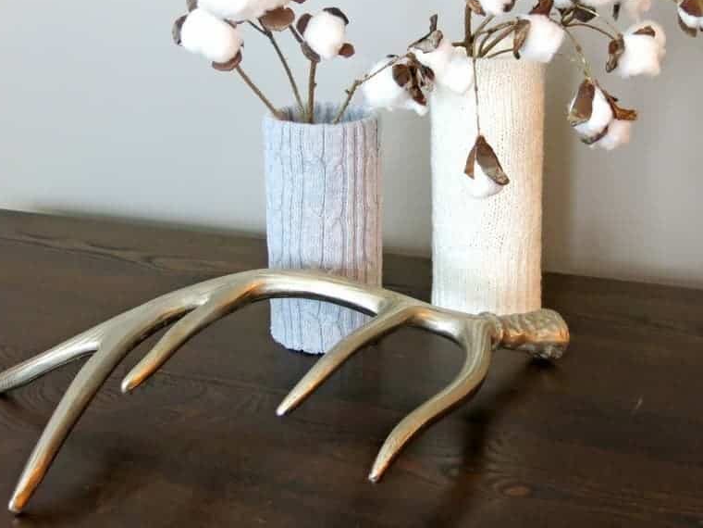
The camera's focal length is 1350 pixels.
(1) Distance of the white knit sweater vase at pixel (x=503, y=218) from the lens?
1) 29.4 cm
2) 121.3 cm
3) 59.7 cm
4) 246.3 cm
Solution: 2
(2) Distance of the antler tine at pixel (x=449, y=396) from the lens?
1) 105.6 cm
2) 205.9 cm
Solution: 1
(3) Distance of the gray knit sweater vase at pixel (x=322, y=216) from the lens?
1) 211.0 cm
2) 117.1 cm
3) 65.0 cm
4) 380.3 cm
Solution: 2
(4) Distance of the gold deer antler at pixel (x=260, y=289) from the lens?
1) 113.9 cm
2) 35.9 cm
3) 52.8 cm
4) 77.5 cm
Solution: 1
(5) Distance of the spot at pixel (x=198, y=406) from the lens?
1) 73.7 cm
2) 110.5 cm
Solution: 2
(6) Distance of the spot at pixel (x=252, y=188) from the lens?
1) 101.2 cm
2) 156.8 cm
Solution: 2
